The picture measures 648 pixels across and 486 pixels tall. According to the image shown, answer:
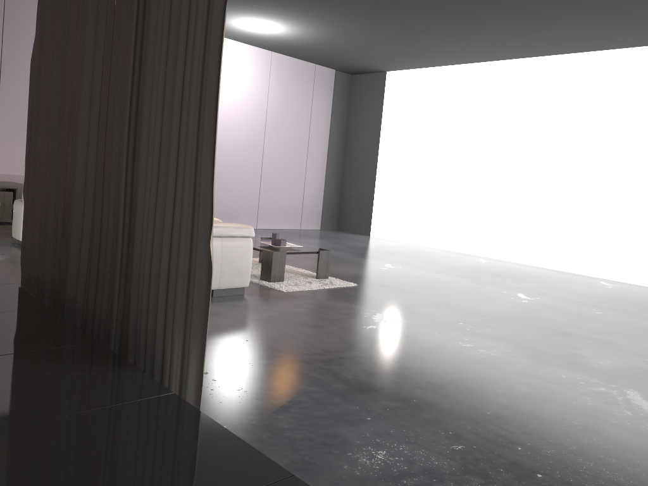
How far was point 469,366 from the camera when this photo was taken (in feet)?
10.0

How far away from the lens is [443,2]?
617 centimetres

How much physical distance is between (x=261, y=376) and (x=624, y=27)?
6.08 meters

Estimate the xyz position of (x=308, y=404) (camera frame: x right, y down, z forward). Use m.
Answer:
(-0.06, 0.78, 2.32)

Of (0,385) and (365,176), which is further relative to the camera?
(365,176)

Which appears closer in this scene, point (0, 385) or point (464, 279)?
point (0, 385)

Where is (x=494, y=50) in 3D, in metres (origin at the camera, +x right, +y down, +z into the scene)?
(2.42, -2.34, 7.96)

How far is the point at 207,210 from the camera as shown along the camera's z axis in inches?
68.6

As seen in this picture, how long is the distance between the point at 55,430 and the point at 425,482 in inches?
44.4

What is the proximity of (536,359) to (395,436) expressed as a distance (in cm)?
155

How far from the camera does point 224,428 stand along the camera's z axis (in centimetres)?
137

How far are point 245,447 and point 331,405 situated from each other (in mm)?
1095

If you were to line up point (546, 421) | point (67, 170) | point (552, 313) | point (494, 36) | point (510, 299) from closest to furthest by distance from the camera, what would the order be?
1. point (546, 421)
2. point (67, 170)
3. point (552, 313)
4. point (510, 299)
5. point (494, 36)

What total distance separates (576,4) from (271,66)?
5.02m

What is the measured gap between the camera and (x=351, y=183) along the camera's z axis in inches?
422

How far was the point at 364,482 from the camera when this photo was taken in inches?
69.1

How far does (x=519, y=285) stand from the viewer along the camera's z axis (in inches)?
241

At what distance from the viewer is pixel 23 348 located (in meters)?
1.80

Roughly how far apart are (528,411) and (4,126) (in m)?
6.72

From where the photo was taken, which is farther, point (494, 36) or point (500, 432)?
point (494, 36)

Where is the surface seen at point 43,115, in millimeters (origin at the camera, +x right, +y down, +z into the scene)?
(-1452, -517, 2901)

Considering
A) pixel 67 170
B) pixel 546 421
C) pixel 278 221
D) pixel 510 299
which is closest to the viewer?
pixel 546 421

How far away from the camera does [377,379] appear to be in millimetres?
2705
